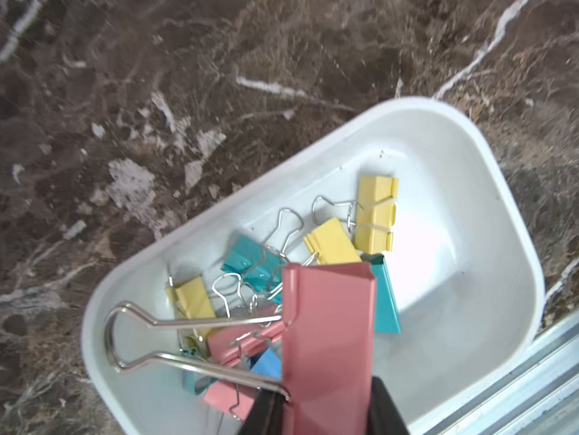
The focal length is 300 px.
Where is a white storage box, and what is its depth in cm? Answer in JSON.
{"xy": [464, 267], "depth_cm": 22.9}
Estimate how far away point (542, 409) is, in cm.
25.6
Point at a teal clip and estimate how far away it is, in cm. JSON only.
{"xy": [387, 325], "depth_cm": 22.2}
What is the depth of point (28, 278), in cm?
21.6
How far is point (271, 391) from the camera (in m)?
0.084
